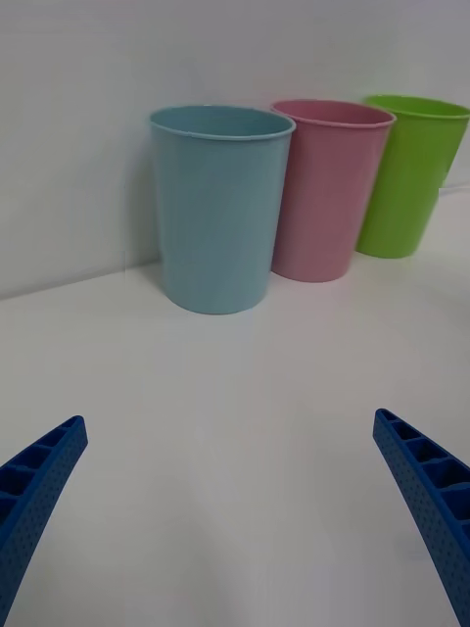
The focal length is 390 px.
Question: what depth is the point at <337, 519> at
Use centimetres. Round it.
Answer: 30 centimeters

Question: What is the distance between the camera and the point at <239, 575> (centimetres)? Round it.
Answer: 27 centimeters

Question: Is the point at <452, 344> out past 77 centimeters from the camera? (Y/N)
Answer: N

